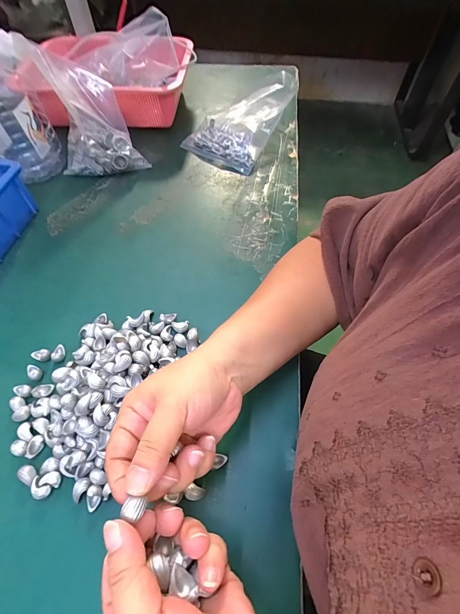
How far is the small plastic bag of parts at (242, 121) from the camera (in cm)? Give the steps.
Endpoints: (289, 68), (229, 171)
Physical span ≈ 20.6 cm
Apparent span = sqrt((289 - 229)^2 + (171 - 68)^2) = 119 px
Focal length ≈ 310 px
Depth = focal length * physical span / apparent span = 310 * 20.6 / 119 = 53.7 cm
